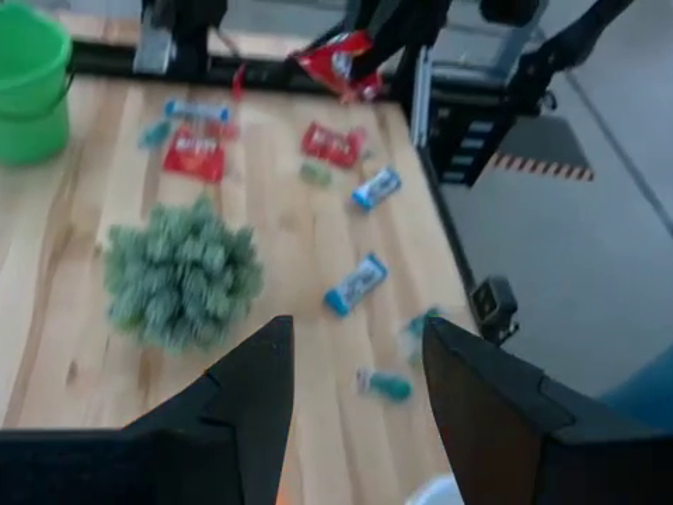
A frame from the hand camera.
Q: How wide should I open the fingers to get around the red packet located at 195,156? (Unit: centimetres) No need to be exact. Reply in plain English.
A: The span of the red packet located at 195,156 from edge to edge is 8 centimetres.
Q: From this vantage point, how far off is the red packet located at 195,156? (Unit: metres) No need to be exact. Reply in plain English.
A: The camera sees the red packet located at 195,156 at a depth of 0.62 metres.
